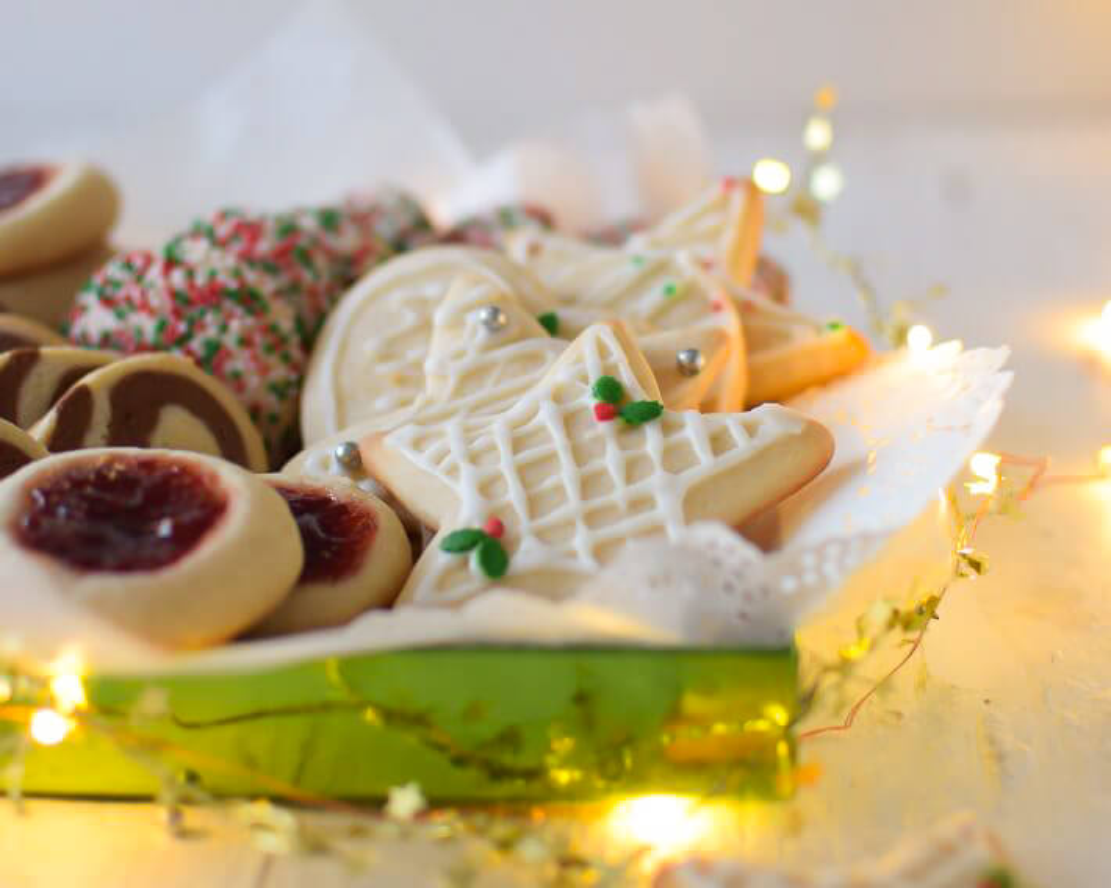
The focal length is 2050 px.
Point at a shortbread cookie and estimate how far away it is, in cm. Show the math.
Position in the image: (582, 474)
Opposite edges: (409, 507), (822, 427)
Size in the image = √((822 - 409)² + (507 - 427)²) = 421 px
True size ≈ 6.8 cm
Depth = focal length × true size / size in the image = 2050 × 6.8 / 421 = 33.1 cm
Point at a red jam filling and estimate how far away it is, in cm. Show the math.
Position in the image: (121, 513)
Opposite edges: (16, 522), (226, 504)
Size in the image = √((226 - 16)² + (522 - 504)²) = 211 px
True size ≈ 3.2 cm
Depth = focal length × true size / size in the image = 2050 × 3.2 / 211 = 31.1 cm
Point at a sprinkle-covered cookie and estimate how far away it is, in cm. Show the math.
Position in the image: (201, 325)
Opposite edges: (97, 272), (301, 375)
Size in the image = √((301 - 97)² + (375 - 272)²) = 229 px
True size ≈ 4.5 cm
Depth = focal length × true size / size in the image = 2050 × 4.5 / 229 = 40.3 cm
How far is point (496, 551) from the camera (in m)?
0.319
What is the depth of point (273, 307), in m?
0.405
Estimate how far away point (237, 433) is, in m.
0.383
